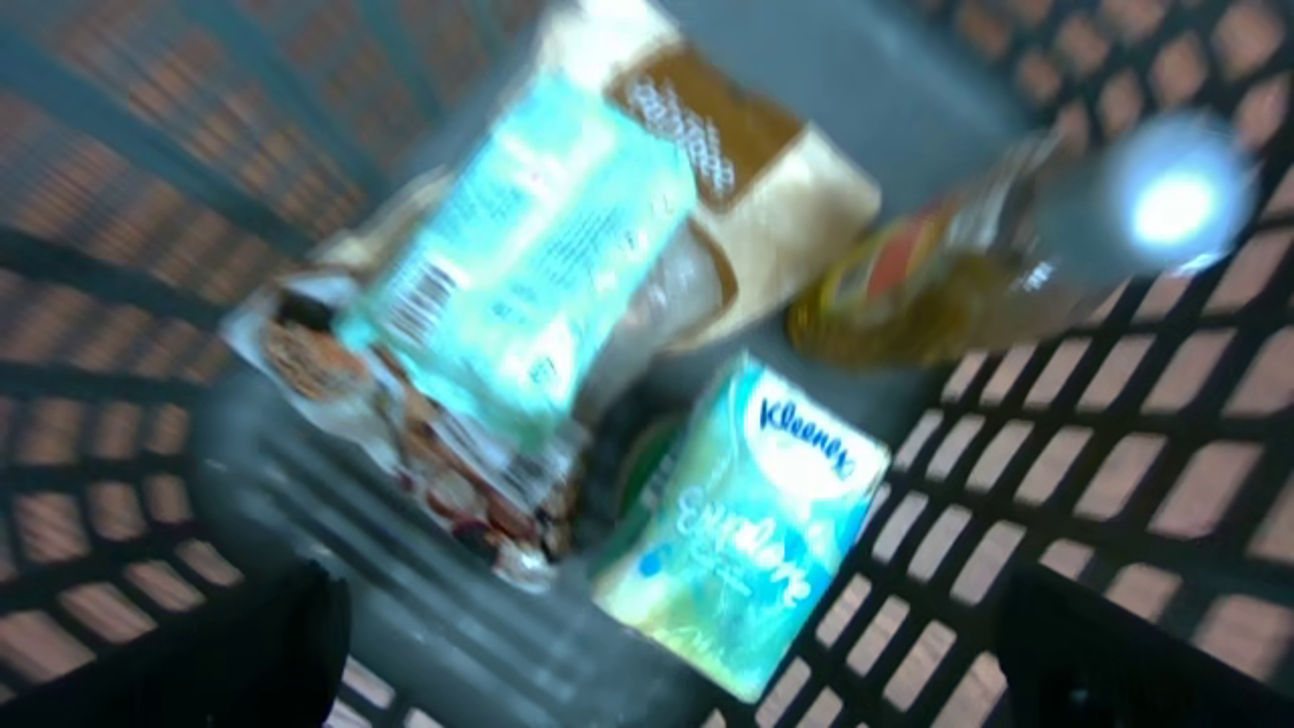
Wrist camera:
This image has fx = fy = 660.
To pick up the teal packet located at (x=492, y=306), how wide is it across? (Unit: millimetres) Approximately 71mm.
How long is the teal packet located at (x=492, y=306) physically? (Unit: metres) About 0.124m, I think.
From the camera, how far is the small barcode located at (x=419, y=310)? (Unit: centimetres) The small barcode located at (x=419, y=310) sits about 21.1cm away.
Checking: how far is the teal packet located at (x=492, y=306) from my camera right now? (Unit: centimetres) Depth: 21.5cm.
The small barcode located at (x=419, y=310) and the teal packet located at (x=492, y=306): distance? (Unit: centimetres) Somewhere around 2.3cm.
